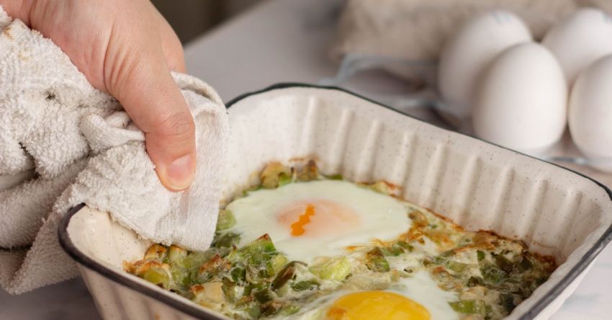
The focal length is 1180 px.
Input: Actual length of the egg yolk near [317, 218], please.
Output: 1.7 in or so.
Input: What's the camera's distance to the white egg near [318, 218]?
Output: It's 24.1 in away.
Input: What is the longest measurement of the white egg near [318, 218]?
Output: Somewhere around 3.5 in.
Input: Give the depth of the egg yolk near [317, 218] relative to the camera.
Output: It's 24.1 in away.
